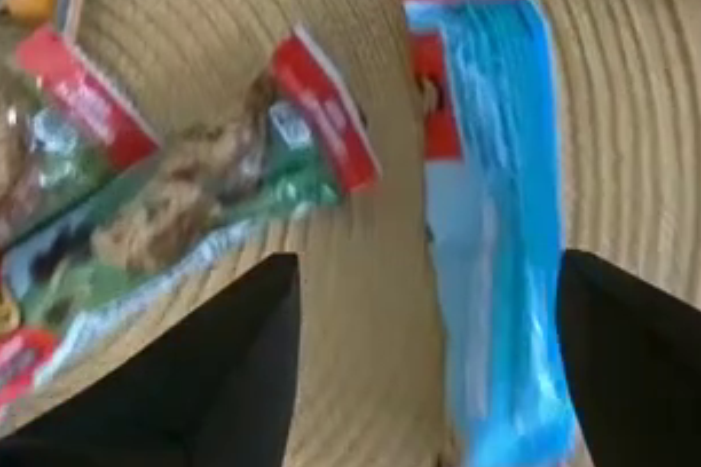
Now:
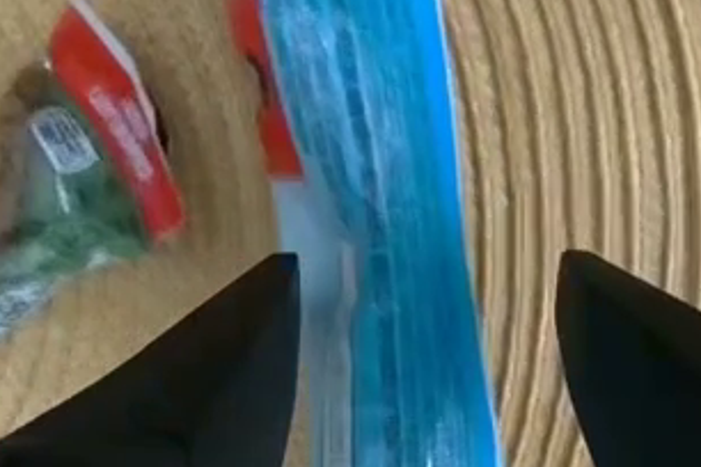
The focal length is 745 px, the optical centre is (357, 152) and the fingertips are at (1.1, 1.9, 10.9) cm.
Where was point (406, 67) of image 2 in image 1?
[531, 91]
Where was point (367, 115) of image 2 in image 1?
[510, 121]
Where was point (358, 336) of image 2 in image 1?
[497, 265]
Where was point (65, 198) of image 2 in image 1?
[293, 162]
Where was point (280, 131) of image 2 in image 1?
[448, 126]
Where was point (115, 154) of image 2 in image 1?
[319, 136]
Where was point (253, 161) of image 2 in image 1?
[407, 147]
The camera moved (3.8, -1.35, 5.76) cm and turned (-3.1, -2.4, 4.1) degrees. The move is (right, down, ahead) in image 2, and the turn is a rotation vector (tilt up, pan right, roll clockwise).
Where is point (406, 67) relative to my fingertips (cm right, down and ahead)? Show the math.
In image 1: (531, 91)
Lens distortion: small
Without the rotation = (531, 91) rotated by (3.1, 2.4, -4.1) degrees = (559, 36)
Shift in x = 559 - 406 = 153 px
Pixels from centre = 559 - 357 = 202 px
Depth = (focal length · move right - pixels from centre · move ahead) / shift = (745 · 3.8 - 202 · 5.76) / 153 = (2831 - 1163.52) / 153 = 1667.48 / 153 = 10.9 cm
Right of the camera = (x - centre x) · depth / focal length = (406 - 357) · 10.9 / 745 = 0.7 cm
Down from the camera = (y - centre y) · depth / focal length = (67 - 152) · 10.9 / 745 = -1.2 cm
Offset = (right, down, depth) - fingertips = (0.7, -1.2, 10.9) - (1.1, 1.9, 10.9) = (-0.4, -3.1, 0.0) cm
Between the fingers? no
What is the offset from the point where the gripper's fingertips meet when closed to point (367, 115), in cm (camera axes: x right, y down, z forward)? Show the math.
In image 1: (510, 121)
Lens distortion: small
Without the rotation = (510, 121) rotated by (3.1, 2.4, -4.1) degrees = (539, 68)
Shift in x = 539 - 367 = 172 px
Pixels from centre = 539 - 357 = 182 px
Depth = (focal length · move right - pixels from centre · move ahead) / shift = (745 · 3.8 - 182 · 5.76) / 172 = (2831 - 1048.32) / 172 = 1782.68 / 172 = 10.4 cm
Right of the camera = (x - centre x) · depth / focal length = (367 - 357) · 10.4 / 745 = 0.1 cm
Down from the camera = (y - centre y) · depth / focal length = (115 - 152) · 10.4 / 745 = -0.5 cm
Offset = (right, down, depth) - fingertips = (0.1, -0.5, 10.4) - (1.1, 1.9, 10.9) = (-1.0, -2.4, -0.5) cm
Between the fingers? no
